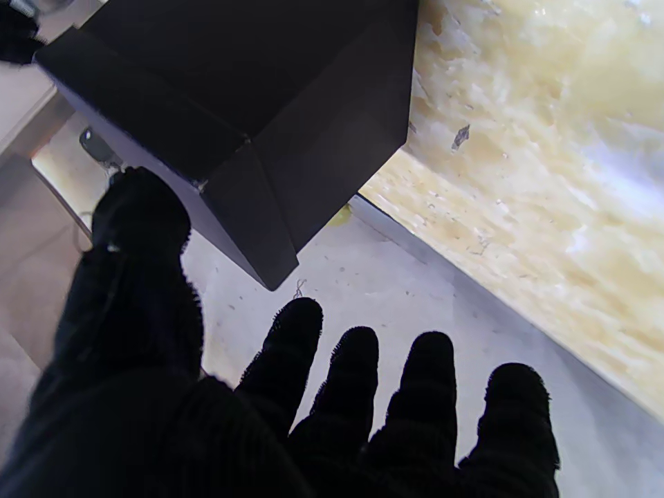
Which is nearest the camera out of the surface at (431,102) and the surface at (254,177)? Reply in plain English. The surface at (431,102) and the surface at (254,177) differ in depth, and the closer of them is the surface at (254,177).
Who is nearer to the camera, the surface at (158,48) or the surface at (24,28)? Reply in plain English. Between the surface at (158,48) and the surface at (24,28), the lens is nearest to the surface at (158,48).
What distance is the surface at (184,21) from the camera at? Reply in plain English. The camera sees the surface at (184,21) at a depth of 19.6 centimetres.
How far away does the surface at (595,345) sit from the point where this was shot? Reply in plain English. The surface at (595,345) is at a depth of 36.9 centimetres.
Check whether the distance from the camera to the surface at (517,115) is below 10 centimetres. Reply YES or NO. NO.
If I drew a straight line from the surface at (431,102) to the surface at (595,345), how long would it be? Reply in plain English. As the crow flies, the surface at (431,102) to the surface at (595,345) is 27.8 centimetres.
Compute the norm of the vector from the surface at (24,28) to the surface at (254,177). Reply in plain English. The surface at (254,177) lies at a distance from the surface at (24,28) of about 27.1 centimetres.
